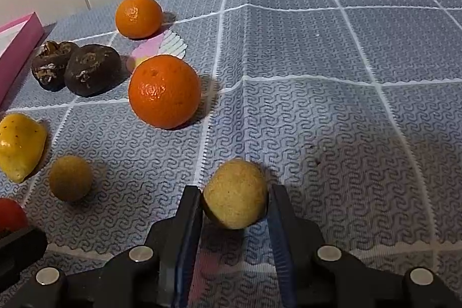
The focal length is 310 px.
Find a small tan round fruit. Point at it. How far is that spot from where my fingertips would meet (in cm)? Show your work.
Where the fingertips would meet: at (236, 196), depth ≈ 12.9 cm
Small tan round fruit: at (236, 188), depth ≈ 11.0 cm
Forward = object depth − fingertip depth = 11.0 − 12.9 = -1.9 cm
Right of the fingertips ≈ 0.0 cm
Down from the fingertips ≈ -0.8 cm
Total distance = √(forward² + right² + down²) = √((-1.9)² + 0.0² + (-0.8)²) = 2.1 cm
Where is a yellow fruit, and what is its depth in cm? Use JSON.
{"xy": [19, 138], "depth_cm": 15.4}
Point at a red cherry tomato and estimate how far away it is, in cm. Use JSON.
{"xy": [2, 216], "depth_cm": 11.4}
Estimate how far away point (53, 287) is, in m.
0.058
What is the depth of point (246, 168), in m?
0.118
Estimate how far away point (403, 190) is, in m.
0.120
